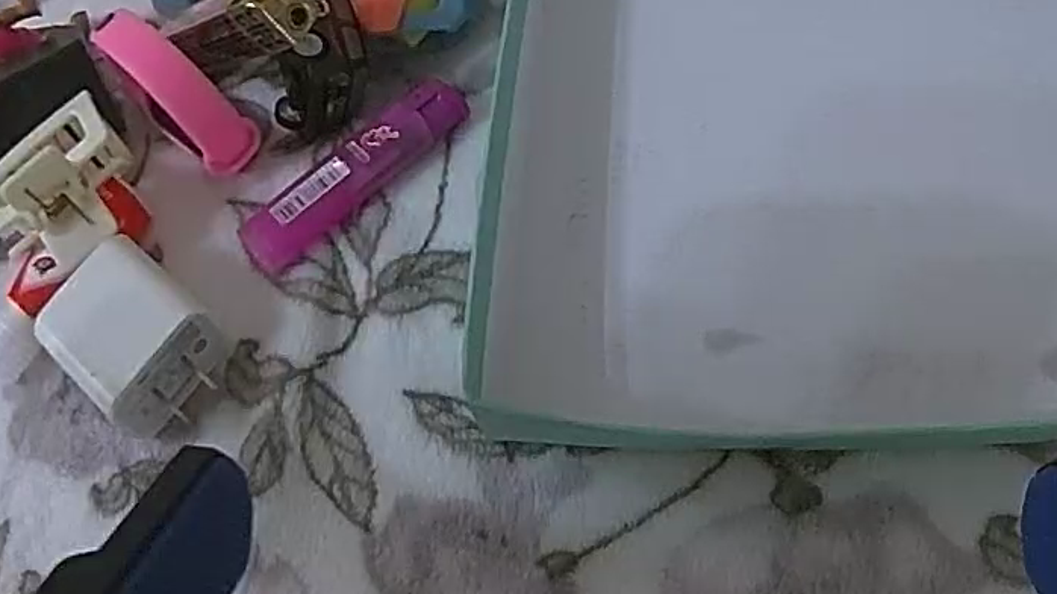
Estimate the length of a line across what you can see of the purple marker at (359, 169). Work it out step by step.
Physical size ≈ 8.2 cm
Endpoints: (251, 256), (458, 91)
Size in the image = sqrt((458 - 251)^2 + (256 - 91)^2) = 265 px
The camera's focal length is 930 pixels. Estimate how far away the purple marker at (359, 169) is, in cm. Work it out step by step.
Distance from the camera = focal length * physical size / size in the image = 930 * 8.2 / 265 = 28.8 cm
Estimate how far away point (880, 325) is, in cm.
25.0
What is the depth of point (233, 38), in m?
0.273
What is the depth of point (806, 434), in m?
0.220
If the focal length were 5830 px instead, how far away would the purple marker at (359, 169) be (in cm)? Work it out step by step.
Distance from the camera = focal length * physical size / size in the image = 5830 * 8.2 / 265 = 180.4 cm
